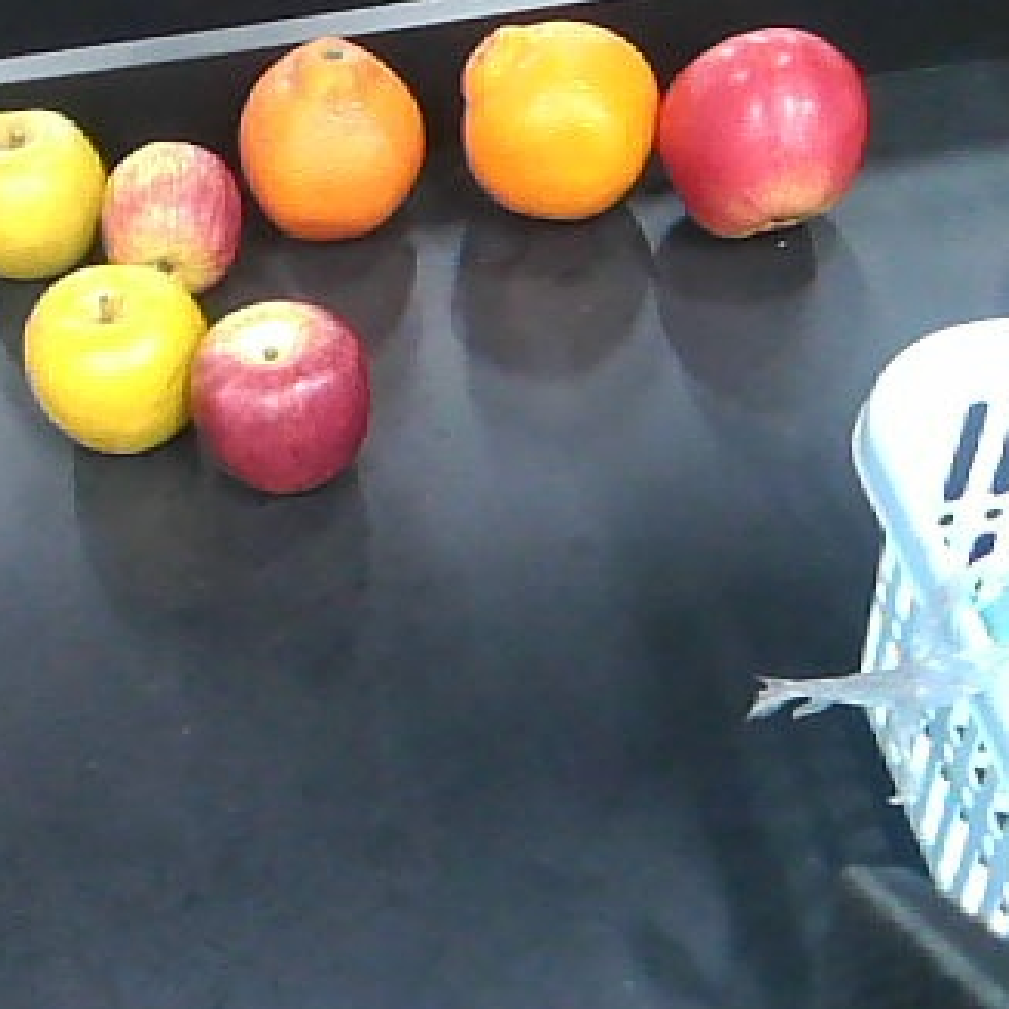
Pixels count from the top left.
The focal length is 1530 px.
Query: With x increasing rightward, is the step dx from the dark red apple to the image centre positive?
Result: yes
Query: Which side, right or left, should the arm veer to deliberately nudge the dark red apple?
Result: left
